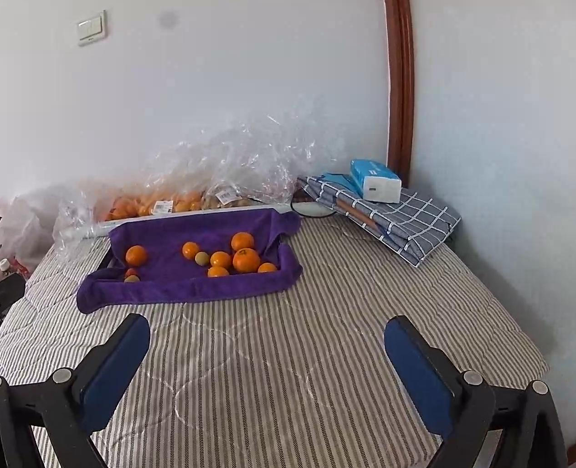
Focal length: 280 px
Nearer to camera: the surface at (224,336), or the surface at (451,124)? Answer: surface at (224,336)
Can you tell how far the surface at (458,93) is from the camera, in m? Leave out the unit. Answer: 0.480
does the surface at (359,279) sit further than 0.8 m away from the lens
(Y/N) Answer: N
